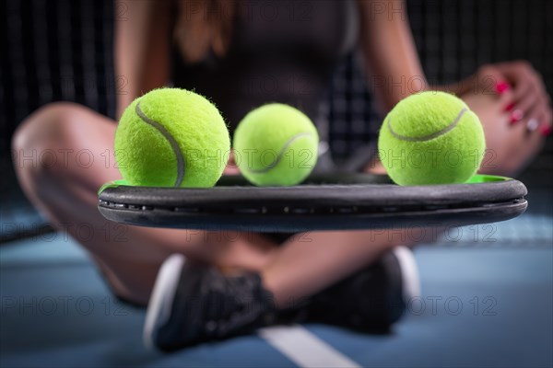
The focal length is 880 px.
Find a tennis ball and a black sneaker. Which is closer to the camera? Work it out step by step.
Tennis ball: pixel (171, 140), depth ≈ 59.0 cm
Black sneaker: pixel (204, 305), depth ≈ 85.4 cm
Compare the depths: 59.0 < 85.4
Closer to the camera: tennis ball
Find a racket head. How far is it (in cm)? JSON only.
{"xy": [315, 202], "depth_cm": 52.6}
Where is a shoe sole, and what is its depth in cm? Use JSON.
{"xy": [161, 299], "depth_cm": 83.1}
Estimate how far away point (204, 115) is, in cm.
60.6
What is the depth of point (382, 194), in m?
0.529
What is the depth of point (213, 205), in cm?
53.1
